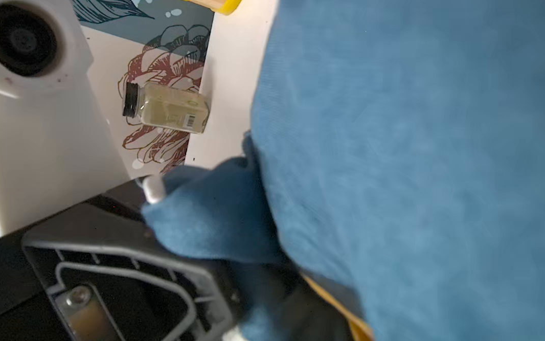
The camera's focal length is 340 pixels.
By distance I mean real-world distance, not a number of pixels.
Operator: What distance separates the spot at (175, 26) from the spot at (169, 13)?
Robot: about 0.018 m
Operator: Of the spot at (5, 190) and the spot at (169, 13), which lies nearer to the camera?
Robot: the spot at (5, 190)
Operator: Tell me the distance from the camera to the spot at (128, 129).
Robot: about 0.605 m
Operator: what depth is the spot at (44, 195) at
Robot: about 0.134 m
Operator: From the camera's viewpoint, is the spot at (160, 61) closer in than the spot at (58, 67)? Yes or no?
Robot: no
Operator: Could you tell me how far apart the spot at (5, 190) and the spot at (58, 67) really are?
Robot: about 0.044 m
